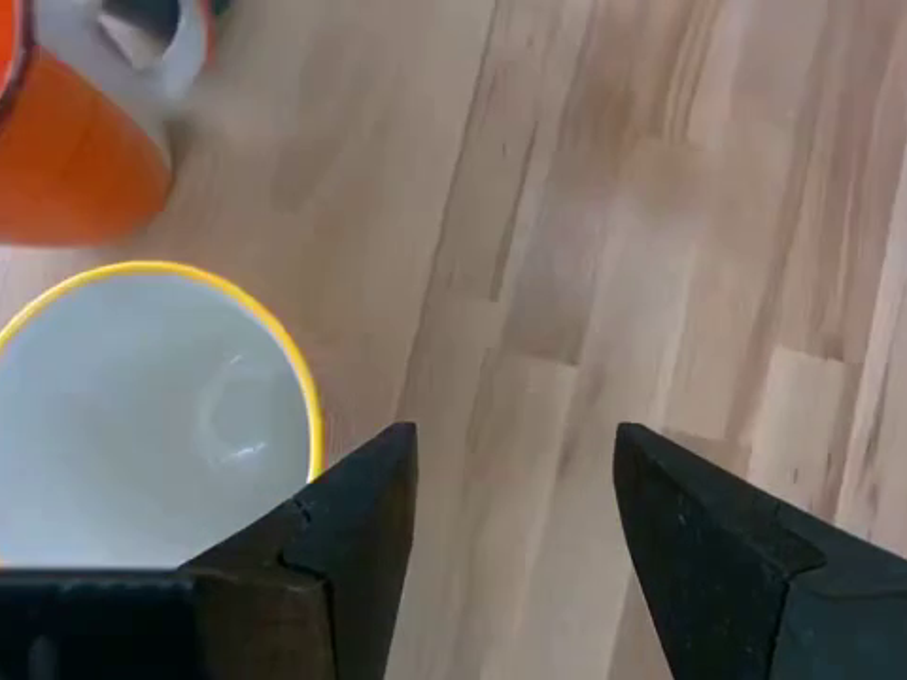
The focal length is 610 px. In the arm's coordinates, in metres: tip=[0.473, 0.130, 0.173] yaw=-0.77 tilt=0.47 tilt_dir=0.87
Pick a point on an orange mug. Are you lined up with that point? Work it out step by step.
Orange mug: at (17, 153)
Spot straight below the gripper: (508, 430)
Offset right in the picture: about -0.129 m
Offset up in the picture: about 0.076 m
Picture right, in the arm's axes = (cos(yaw), sin(yaw)) = (cos(-0.77), sin(-0.77)) = (0.718, -0.696)
Picture up, in the arm's axes = (-sin(yaw), cos(yaw)) = (0.696, 0.718)
Move = offset right * picture right + offset up * picture up = -0.129 * (0.718, -0.696) + 0.076 * (0.696, 0.718) = (-0.040, 0.144) m
Goal = tip + move = (0.473, 0.130) + (-0.040, 0.144) = (0.433, 0.274) m
Distance to move = sqrt((-0.040)^2 + 0.144^2) = 0.149 m
Lined up (within 0.02 m)? 0.149 >= 0.02, so no
